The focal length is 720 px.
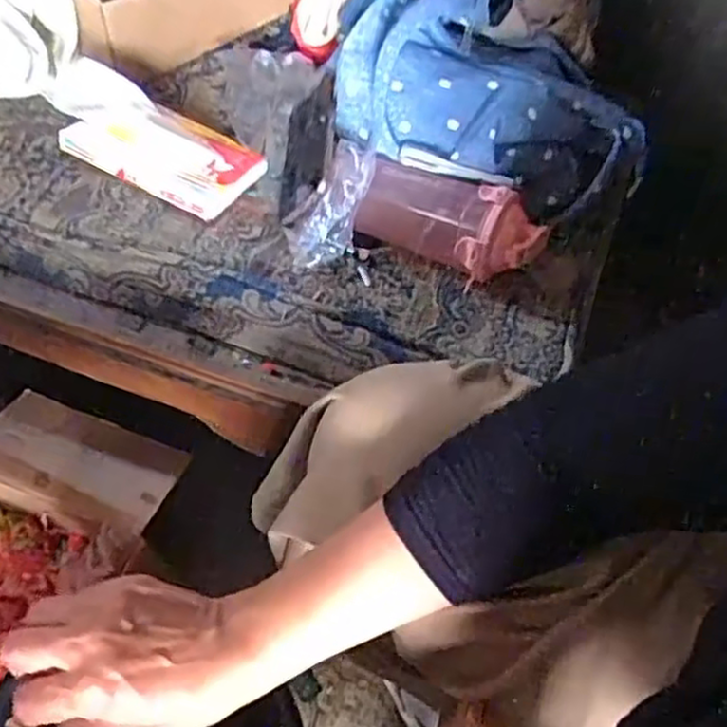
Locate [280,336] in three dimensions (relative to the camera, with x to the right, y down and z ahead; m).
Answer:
(-0.076, -0.024, 0.662)

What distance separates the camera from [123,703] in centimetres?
34.0

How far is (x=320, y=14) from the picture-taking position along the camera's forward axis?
74.9 cm

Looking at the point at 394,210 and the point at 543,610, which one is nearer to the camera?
the point at 543,610

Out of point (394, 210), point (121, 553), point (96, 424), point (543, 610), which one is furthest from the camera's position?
point (96, 424)

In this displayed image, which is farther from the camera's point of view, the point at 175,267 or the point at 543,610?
the point at 175,267

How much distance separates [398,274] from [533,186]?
15.2 centimetres

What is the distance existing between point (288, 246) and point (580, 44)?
35.2 cm

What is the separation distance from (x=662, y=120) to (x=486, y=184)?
37.9 cm

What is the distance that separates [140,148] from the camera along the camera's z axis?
68.1cm

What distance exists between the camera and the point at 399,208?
2.178 ft

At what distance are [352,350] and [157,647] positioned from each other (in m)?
0.34

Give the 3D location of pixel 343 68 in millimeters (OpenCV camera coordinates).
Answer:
(-19, -280, 700)

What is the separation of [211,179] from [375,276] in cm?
18.2

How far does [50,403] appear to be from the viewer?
0.84m

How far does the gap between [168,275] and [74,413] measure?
0.26 metres

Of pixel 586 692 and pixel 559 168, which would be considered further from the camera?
pixel 559 168

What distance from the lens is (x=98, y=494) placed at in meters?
0.77

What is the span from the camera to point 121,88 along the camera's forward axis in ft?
2.25

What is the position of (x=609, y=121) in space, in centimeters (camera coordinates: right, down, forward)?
(22.7, -22.2, 67.3)

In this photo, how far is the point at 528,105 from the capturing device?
2.176 ft

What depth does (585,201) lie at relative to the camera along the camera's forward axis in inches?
27.63

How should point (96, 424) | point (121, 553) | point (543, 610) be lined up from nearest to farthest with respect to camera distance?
point (543, 610) < point (121, 553) < point (96, 424)
